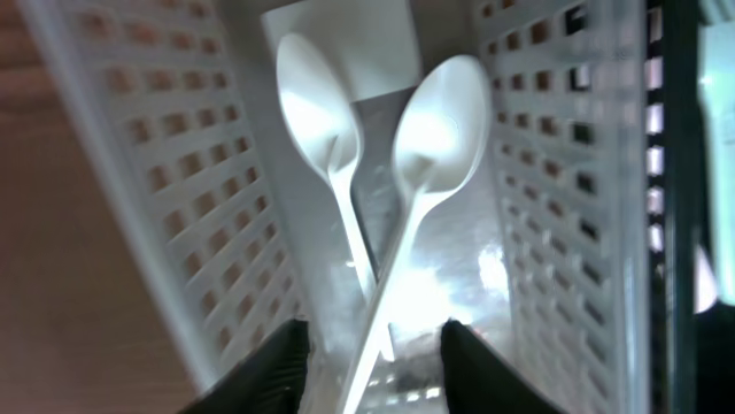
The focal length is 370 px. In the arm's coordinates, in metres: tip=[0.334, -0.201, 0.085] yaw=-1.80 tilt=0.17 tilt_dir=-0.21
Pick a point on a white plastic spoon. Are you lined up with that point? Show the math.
White plastic spoon: at (445, 120)
Spot straight below the gripper: (368, 223)
Gap right in the picture ~ 0.031 m
Gap up in the picture ~ 0.051 m
Picture right, in the arm's axes = (cos(yaw), sin(yaw)) = (cos(-1.80), sin(-1.80)) = (-0.227, -0.974)
Picture up, in the arm's axes = (-sin(yaw), cos(yaw)) = (0.974, -0.227)
Move = gap right * picture right + gap up * picture up = 0.031 * (-0.227, -0.974) + 0.051 * (0.974, -0.227) = (0.043, -0.042) m
New position = tip + move = (0.334, -0.201) + (0.043, -0.042) = (0.377, -0.243) m
Length of the move = sqrt(0.043**2 + (-0.042)**2) = 0.060 m
Lined up (within 0.02 m)? 0.060 >= 0.02, so no
